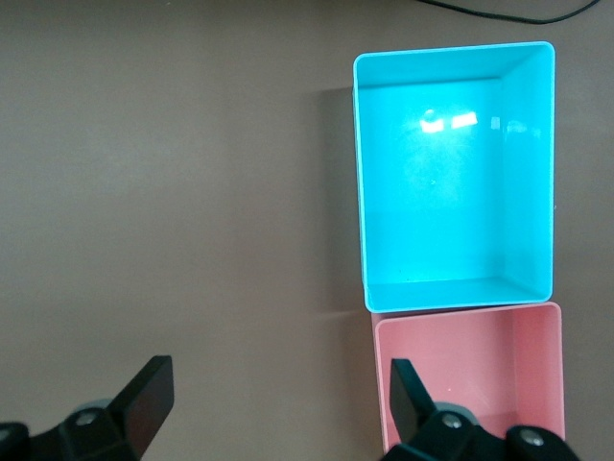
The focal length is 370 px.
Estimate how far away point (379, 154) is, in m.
0.551
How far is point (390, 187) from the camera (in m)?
0.556
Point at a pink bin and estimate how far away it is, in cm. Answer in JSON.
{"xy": [486, 360], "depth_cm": 57.4}
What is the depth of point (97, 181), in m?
0.561
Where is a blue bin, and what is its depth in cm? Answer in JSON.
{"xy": [455, 122], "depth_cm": 54.5}
